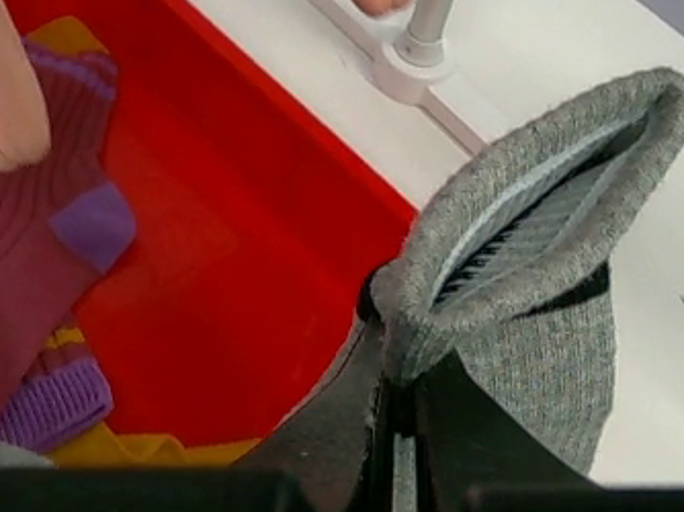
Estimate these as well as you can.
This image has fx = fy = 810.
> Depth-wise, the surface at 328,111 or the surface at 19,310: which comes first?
The surface at 19,310.
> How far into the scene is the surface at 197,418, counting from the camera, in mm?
About 424mm.
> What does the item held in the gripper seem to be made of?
It seems to be made of soft knitted fabric.
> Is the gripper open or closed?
Closed, pinching some fabric
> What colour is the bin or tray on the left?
Bright red
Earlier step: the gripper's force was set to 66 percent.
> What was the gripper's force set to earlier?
66 percent
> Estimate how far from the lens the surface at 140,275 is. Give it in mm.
About 462mm.
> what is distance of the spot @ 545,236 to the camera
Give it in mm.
About 125mm.
